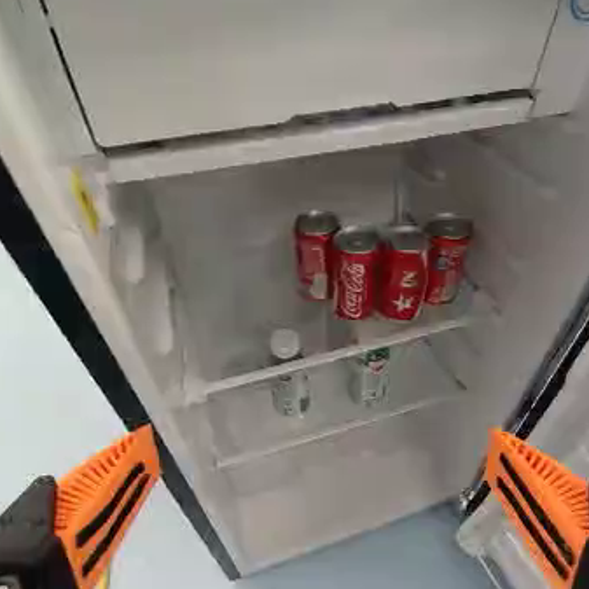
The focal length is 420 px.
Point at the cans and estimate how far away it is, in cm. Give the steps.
Pixel: (401, 273)
Edges: (400, 320), (408, 228)
Apparent size = √((408 − 400)² + (320 − 228)²) = 92 px
Real size ≈ 10.8 cm
Depth = focal length × real size ÷ apparent size = 420 × 10.8 ÷ 92 = 49.3 cm
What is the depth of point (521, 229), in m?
0.458
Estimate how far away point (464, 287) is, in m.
0.568
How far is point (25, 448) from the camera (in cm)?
82.7
